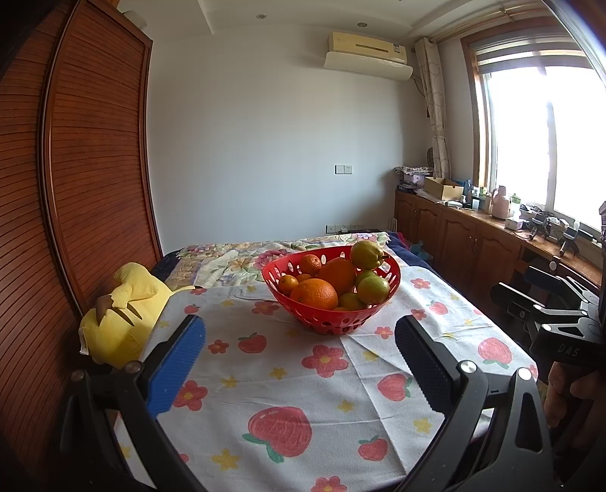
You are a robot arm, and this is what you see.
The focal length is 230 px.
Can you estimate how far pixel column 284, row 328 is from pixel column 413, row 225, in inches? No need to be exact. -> 78 inches.
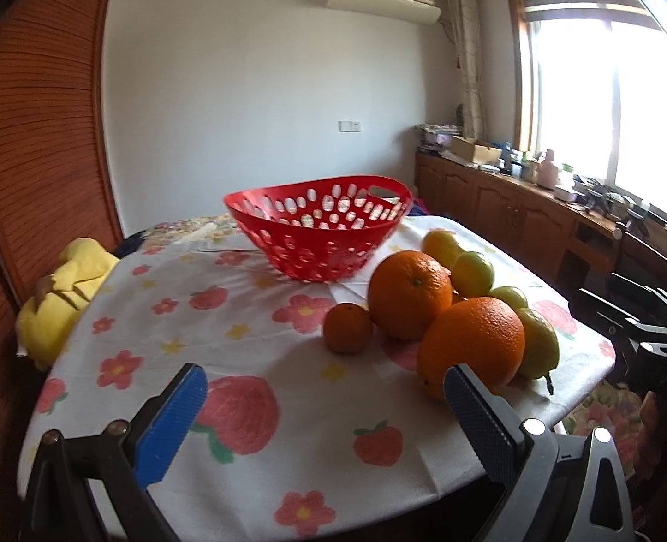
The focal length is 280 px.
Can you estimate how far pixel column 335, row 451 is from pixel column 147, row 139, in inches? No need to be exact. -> 90 inches.
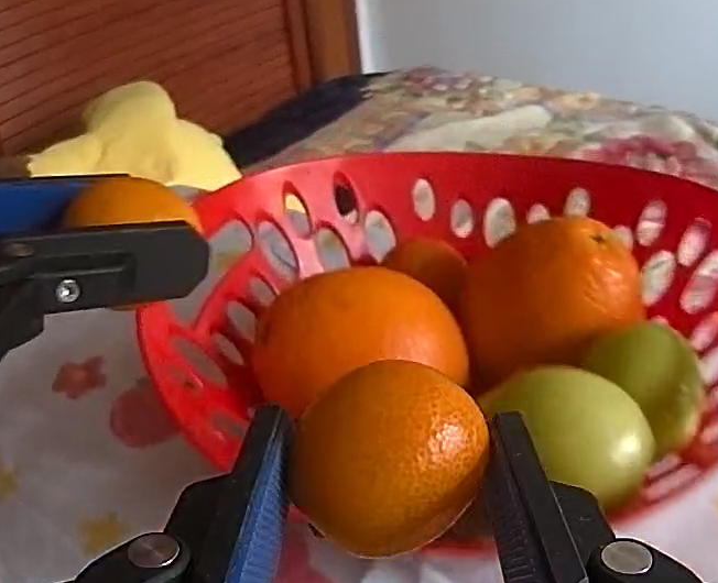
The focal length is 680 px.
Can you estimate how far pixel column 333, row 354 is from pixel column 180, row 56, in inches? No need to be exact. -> 38 inches.
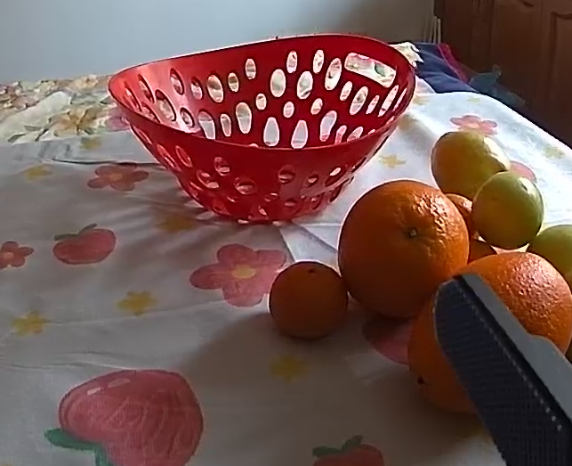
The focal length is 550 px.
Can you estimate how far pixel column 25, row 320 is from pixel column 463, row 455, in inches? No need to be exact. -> 11 inches.
